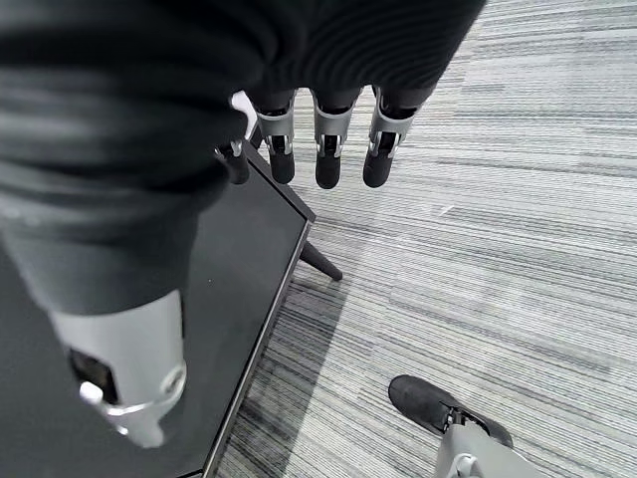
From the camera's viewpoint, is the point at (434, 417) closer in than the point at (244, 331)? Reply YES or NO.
NO
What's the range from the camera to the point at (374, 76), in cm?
Approx. 8.3cm
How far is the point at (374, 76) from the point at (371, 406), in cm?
Approx. 57.1cm
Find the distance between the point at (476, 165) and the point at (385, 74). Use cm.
Approx. 64.2cm
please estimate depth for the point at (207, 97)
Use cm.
Approx. 5.9cm
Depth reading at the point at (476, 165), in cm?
Approx. 62.4cm
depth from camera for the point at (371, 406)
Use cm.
Approx. 54.8cm
